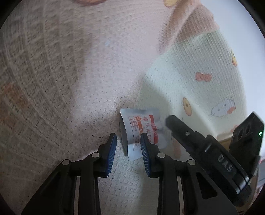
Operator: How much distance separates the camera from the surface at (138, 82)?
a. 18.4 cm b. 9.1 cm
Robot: a. 18.4 cm
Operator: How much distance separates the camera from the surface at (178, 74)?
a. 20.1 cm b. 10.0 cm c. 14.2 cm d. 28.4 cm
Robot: d. 28.4 cm
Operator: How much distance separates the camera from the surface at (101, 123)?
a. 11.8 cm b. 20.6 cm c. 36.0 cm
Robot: a. 11.8 cm
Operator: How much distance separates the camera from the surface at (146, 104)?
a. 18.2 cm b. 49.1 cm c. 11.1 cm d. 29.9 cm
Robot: a. 18.2 cm
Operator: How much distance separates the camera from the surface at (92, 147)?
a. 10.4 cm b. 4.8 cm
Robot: a. 10.4 cm
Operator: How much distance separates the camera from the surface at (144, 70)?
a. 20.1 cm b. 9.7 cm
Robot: a. 20.1 cm
